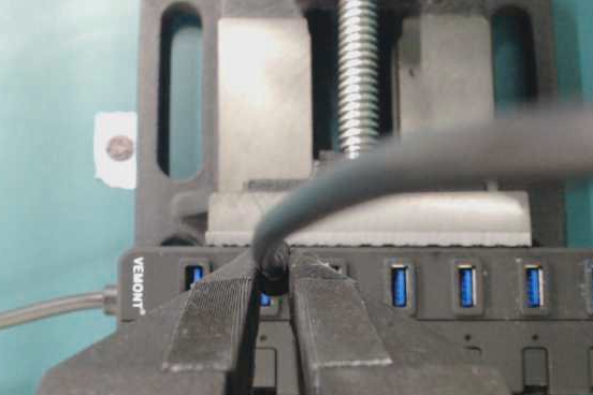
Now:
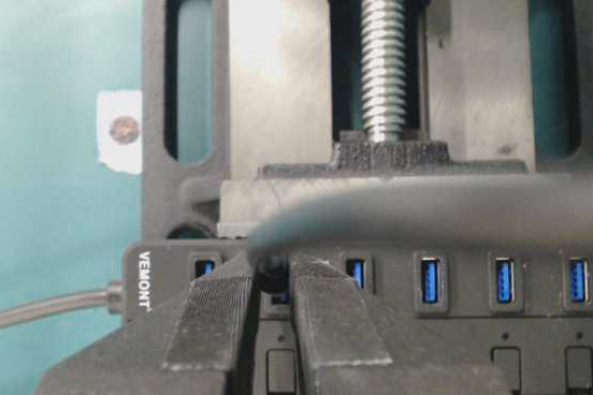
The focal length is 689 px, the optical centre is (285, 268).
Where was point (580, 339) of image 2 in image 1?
[536, 341]
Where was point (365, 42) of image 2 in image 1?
[342, 70]
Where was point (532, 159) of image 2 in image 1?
[493, 180]
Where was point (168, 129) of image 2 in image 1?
[160, 148]
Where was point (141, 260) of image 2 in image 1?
[135, 265]
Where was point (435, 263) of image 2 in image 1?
[404, 270]
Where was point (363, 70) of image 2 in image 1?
[340, 95]
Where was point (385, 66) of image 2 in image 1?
[359, 91]
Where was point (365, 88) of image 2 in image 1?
[342, 111]
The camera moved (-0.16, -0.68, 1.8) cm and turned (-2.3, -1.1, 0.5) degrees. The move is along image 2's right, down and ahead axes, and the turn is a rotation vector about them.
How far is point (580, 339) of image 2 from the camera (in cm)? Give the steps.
Same point in image 1: (536, 341)
Lens distortion: small
Corrected for the turn = (536, 341) rotated by (2.3, 1.1, -0.5) degrees = (551, 311)
Disparity in x = 551 - 580 = -29 px
Pixels from centre = 551 - 285 = 266 px
Depth = (focal length × move right - pixels from centre × move ahead) / disparity = (689 × (-0.16) - 266 × 1.8) / (-29) = (-110.24 - 478.8) / (-29) = -589.04 / (-29) = 20.3 cm
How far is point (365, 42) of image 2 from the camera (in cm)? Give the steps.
Same point in image 1: (342, 70)
Lens distortion: small
Corrected for the turn = (342, 70) rotated by (2.3, 1.1, -0.5) degrees = (354, 39)
Disparity in x = 354 - 365 = -11 px
Pixels from centre = 354 - 285 = 69 px
Depth = (focal length × move right - pixels from centre × move ahead) / disparity = (689 × (-0.16) - 69 × 1.8) / (-11) = (-110.24 - 124.2) / (-11) = -234.44 / (-11) = 21.3 cm
